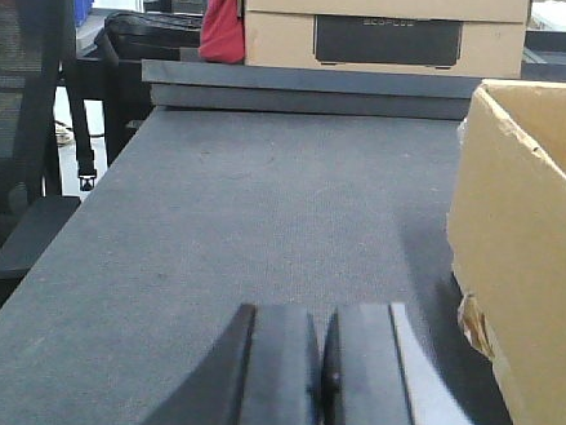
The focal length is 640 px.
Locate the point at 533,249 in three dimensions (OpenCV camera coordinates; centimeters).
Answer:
(15.9, 2.4, 40.4)

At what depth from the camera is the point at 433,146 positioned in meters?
0.964

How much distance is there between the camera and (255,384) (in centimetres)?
8.2

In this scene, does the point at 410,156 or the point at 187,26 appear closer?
the point at 410,156

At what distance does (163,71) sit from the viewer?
101.7cm

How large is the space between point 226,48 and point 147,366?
63.6cm

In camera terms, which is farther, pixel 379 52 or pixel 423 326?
pixel 379 52

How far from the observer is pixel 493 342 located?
500mm

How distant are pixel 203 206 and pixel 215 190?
0.048 m

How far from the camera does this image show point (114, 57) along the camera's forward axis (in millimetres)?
1432

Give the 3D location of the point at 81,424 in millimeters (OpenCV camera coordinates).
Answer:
(-134, 141, 448)

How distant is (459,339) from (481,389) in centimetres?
6.0

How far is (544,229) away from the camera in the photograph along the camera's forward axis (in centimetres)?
38.8

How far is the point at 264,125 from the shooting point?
1.008 meters

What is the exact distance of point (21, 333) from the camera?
53.4 centimetres

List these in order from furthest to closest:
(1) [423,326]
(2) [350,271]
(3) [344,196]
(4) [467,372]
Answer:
1. (3) [344,196]
2. (2) [350,271]
3. (1) [423,326]
4. (4) [467,372]

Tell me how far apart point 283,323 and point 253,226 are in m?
0.615

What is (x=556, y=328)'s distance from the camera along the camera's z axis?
37.1 centimetres

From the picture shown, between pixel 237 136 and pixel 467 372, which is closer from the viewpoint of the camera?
pixel 467 372

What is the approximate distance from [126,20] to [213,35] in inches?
19.68

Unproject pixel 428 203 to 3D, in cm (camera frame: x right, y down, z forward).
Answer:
(18.0, -1.1, 78.2)

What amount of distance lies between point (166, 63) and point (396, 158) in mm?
396

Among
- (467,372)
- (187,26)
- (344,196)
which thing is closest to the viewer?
(467,372)
